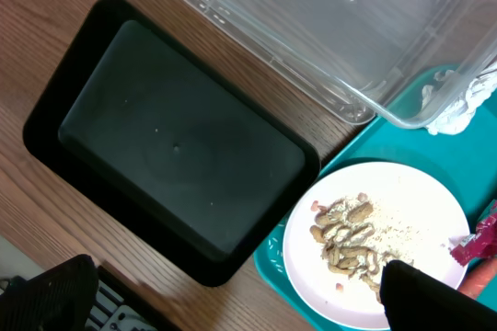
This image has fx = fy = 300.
### To get the teal tray at (x=471, y=159) over to the black tray at (x=167, y=146), would it have to go right or left in the image?
Left.

### To put the carrot at (x=481, y=275) where the black tray at (x=167, y=146) is, should it go right or left in the photo?
Left.

### Given the carrot at (x=481, y=275), is the teal tray at (x=471, y=159) down or up from it in the picture?
Up.

